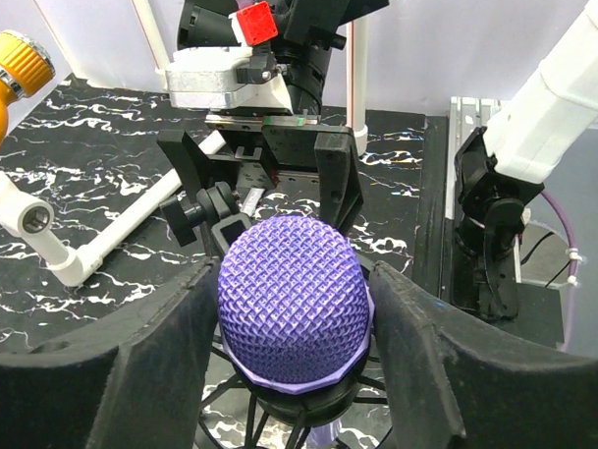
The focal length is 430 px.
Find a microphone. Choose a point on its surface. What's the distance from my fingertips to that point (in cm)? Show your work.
Where the fingertips would meet: at (292, 268), depth ~ 14.9 cm
Microphone: at (294, 299), depth ~ 11.5 cm
Ahead = object depth - fingertip depth = 11.5 - 14.9 = -3.4 cm
Right of the fingertips ~ 0.1 cm
Down from the fingertips ~ 0.4 cm
Total distance = sqrt(ahead**2 + right**2 + down**2) = sqrt((-3.4)**2 + 0.1**2 + 0.4**2) = 3.4 cm
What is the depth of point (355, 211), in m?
0.322
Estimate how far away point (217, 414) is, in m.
0.417
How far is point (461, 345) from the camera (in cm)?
7.5
